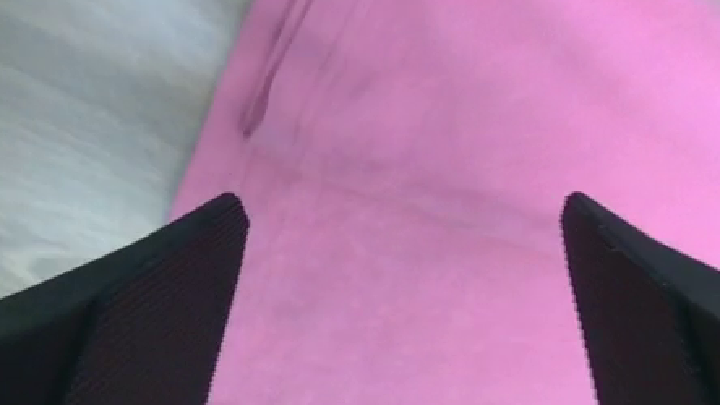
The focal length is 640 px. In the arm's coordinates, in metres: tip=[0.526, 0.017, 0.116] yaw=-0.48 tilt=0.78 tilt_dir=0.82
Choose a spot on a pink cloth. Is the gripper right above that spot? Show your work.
Pink cloth: pixel (459, 55)
Going straight down, the gripper lands at: (343, 134)
Error right in the picture: about 0.047 m
Error up in the picture: about 0.030 m
Picture right, in the arm's axes = (cos(yaw), sin(yaw)) = (cos(-0.48), sin(-0.48)) = (0.887, -0.462)
Picture up, in the arm's axes = (-sin(yaw), cos(yaw)) = (0.462, 0.887)
Move = error right * picture right + error up * picture up = 0.047 * (0.887, -0.462) + 0.030 * (0.462, 0.887) = (0.056, 0.005) m
Goal = tip + move = (0.526, 0.017) + (0.056, 0.005) = (0.582, 0.022) m
Distance to move = sqrt(0.056^2 + 0.005^2) = 0.056 m
Lined up (within 0.02 m)? 0.056 >= 0.02, so no
